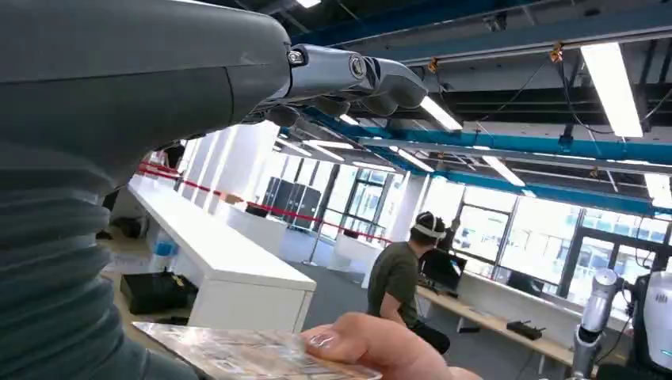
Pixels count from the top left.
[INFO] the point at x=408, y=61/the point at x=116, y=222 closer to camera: The point at x=116, y=222
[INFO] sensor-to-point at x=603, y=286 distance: 1.5 m
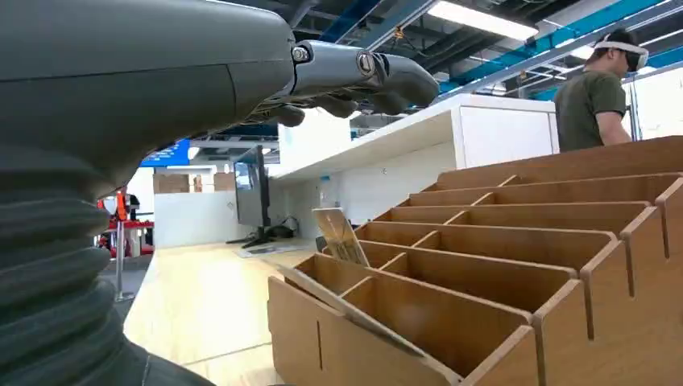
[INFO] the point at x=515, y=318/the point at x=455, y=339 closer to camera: The point at x=515, y=318
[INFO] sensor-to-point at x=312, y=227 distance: 1.5 m
